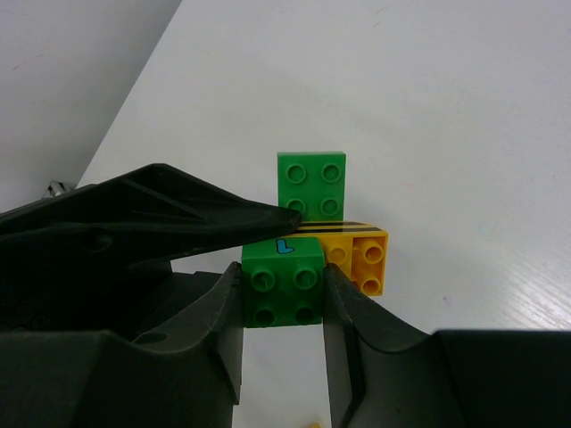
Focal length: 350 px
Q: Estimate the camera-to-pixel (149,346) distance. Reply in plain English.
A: The depth is 6.6 cm.
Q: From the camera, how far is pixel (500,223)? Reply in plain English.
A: It's 28.9 cm away.
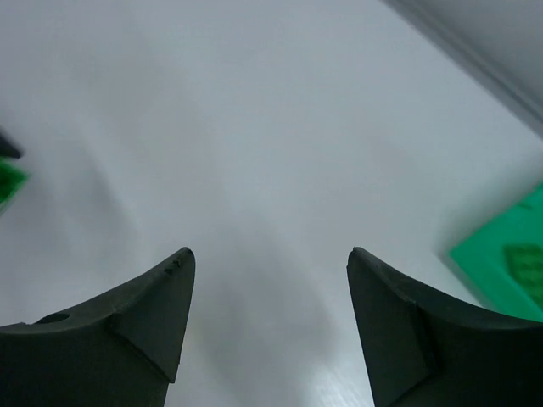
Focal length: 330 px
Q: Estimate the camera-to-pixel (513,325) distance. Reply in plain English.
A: The depth is 6.4 cm.
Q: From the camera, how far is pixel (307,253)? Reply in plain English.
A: It's 35.7 cm away.
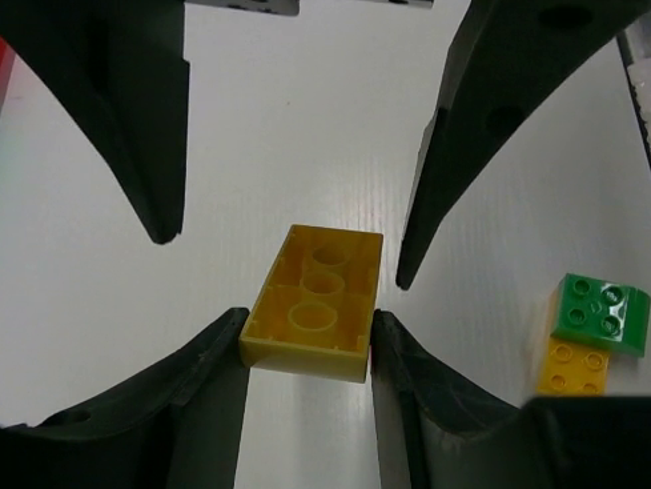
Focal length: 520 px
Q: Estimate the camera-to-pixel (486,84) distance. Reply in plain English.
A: The depth is 10.5 cm.
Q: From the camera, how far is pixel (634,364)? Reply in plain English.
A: It's 27.8 cm away.
